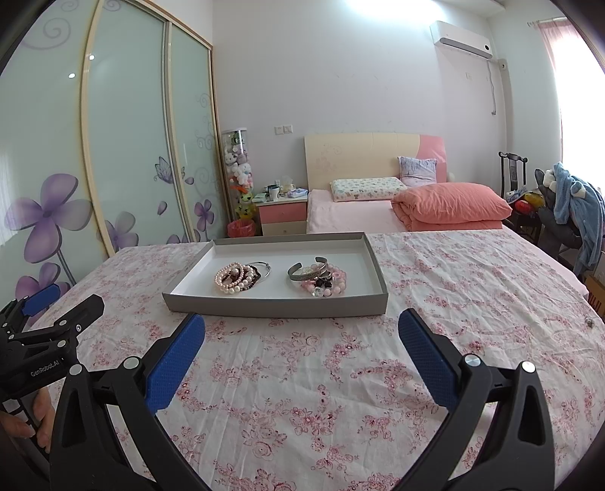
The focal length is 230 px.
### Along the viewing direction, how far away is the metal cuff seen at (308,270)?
38.5 centimeters

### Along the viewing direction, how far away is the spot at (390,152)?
206.4 centimeters

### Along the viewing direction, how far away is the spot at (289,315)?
29.2 centimeters

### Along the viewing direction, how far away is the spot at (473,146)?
198.4 centimeters

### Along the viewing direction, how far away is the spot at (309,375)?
21.3 centimeters

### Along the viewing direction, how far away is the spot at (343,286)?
33.3 centimeters

